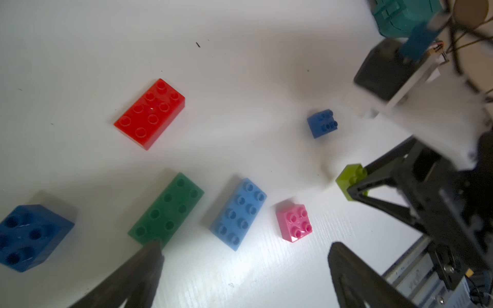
> With y growing downward, would a filter keeping objects whose y is smaller than the y of the red brick at (150, 113) keep the green brick at (166, 210)?
[A] no [B] yes
[A] no
> Would the red brick at (150, 113) get closer to the centre if the camera's view shifted left?
[A] no [B] yes
[B] yes
